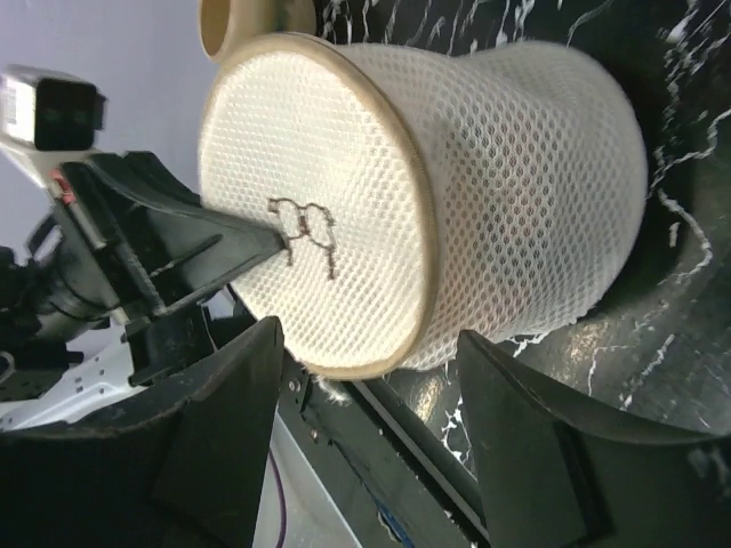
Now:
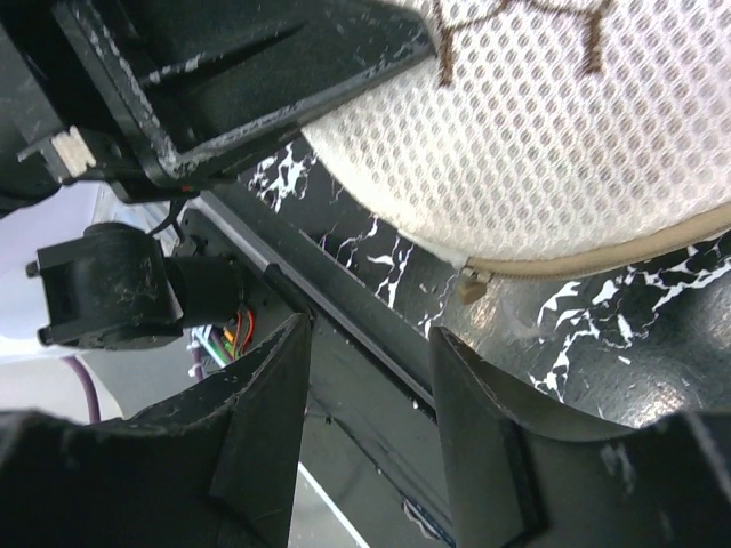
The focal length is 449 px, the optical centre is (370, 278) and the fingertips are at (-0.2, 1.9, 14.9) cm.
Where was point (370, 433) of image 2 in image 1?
[358, 455]
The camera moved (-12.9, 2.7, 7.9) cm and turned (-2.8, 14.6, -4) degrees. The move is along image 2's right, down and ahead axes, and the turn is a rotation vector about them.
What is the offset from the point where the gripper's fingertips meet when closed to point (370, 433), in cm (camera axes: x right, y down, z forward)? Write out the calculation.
In image 1: (358, 455)
Lens distortion: small
With the camera's turn undone = (358, 455) rotated by (2.8, -14.6, 4) degrees = (229, 432)
Disparity in x = 229 − 370 = -141 px
Pixels from centre = 229 − 370 = -141 px
Depth = (focal length × move right − pixels from centre × move ahead) / disparity = (449 × (-12.9) − (-141) × 7.9) / (-141) = (-5792.1 − (-1113.9)) / (-141) = -4678.2 / (-141) = 33.2 cm
Right of the camera = (x − centre x) × depth / focal length = (370 − 370) × 33.2 / 449 = 0.0 cm
Down from the camera = (y − centre y) × depth / focal length = (433 − 278) × 33.2 / 449 = 11.5 cm
From the fingertips = (right, down, depth) − fingertips = (0.0, 11.5, 33.2) − (-0.2, 1.9, 14.9) = (0.2, 9.6, 18.3) cm
Between the fingers? no
